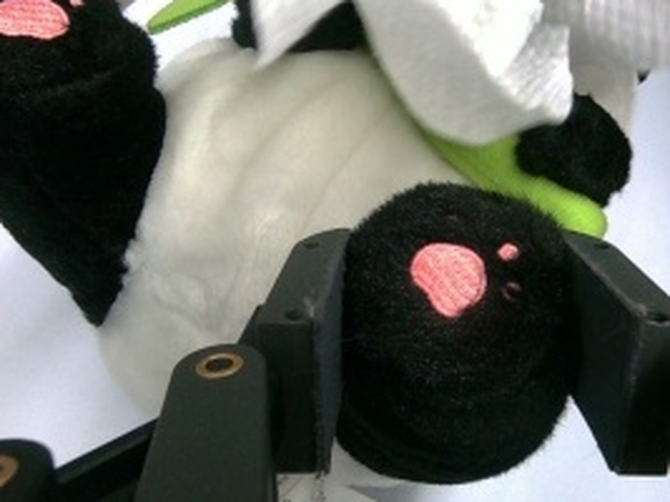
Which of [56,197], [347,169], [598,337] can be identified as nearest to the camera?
[598,337]

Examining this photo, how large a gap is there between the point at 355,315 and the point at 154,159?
6.5cm

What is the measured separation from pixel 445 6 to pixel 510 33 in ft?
0.065

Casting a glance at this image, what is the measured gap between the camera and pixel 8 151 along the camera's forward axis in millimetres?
122

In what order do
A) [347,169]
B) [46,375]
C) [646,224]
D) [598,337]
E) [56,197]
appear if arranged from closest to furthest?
[598,337] < [347,169] < [56,197] < [46,375] < [646,224]

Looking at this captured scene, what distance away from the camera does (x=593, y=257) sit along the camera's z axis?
0.271 ft

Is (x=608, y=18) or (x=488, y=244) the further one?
(x=608, y=18)

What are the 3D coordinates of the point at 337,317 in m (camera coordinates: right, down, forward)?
(0.001, 0.010, 0.084)

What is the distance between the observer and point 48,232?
134 millimetres

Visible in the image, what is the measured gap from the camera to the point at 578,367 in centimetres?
8.1

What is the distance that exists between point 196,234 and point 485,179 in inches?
2.31

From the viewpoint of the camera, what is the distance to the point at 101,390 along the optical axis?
0.201 meters

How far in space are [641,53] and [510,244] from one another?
3.38 inches

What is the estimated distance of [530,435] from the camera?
78mm

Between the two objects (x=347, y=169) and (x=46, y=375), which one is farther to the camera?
(x=46, y=375)

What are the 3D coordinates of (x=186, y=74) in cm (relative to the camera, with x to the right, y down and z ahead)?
(-3.4, -4.1, 13.0)

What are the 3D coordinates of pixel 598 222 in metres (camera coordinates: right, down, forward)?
(0.053, -0.006, 0.104)

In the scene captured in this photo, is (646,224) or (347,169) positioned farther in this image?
(646,224)

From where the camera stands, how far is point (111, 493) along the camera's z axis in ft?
0.222

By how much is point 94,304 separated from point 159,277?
1.26 inches

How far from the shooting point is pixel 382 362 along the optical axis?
0.078 m

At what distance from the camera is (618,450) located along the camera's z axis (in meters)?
0.072

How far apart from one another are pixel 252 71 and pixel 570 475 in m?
0.171
